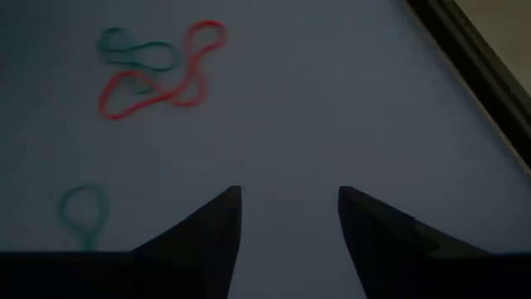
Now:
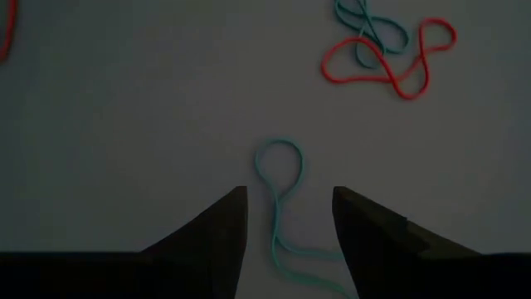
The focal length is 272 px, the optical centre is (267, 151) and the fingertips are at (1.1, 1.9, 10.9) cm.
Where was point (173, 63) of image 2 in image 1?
out of view
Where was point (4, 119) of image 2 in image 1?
out of view
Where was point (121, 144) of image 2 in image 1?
out of view
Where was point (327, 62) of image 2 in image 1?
[105, 103]
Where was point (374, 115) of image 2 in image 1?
[160, 131]
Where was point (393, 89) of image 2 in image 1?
[173, 102]
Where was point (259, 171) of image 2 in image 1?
[67, 218]
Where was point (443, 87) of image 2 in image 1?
[222, 81]
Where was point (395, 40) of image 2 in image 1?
[165, 57]
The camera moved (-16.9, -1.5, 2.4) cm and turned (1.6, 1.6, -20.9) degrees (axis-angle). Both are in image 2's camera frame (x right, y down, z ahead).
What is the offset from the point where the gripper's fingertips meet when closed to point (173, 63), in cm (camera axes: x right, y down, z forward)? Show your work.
In image 1: out of view, so can't triangulate
Depth ≈ 18.5 cm
Right of the camera = (x − centre x) × depth / focal length = (173 − 267) × 18.5 / 272 = -6.4 cm
Down from the camera = (y − centre y) × depth / focal length = (63 − 151) × 18.5 / 272 = -6.0 cm
From the fingertips = (right, down, depth) − fingertips = (-6.4, -6.0, 18.5) − (1.1, 1.9, 10.9) = (-7.5, -7.9, 7.6) cm
Between the fingers? no
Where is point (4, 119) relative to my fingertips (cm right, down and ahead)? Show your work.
In image 1: out of view, so can't triangulate
Depth ≈ 16.1 cm
Right of the camera ≈ -15.8 cm
Down from the camera ≈ -1.9 cm
From the fingertips = (right, down, depth) − fingertips = (-15.8, -1.9, 16.1) − (1.1, 1.9, 10.9) = (-16.9, -3.8, 5.2) cm
Between the fingers? no
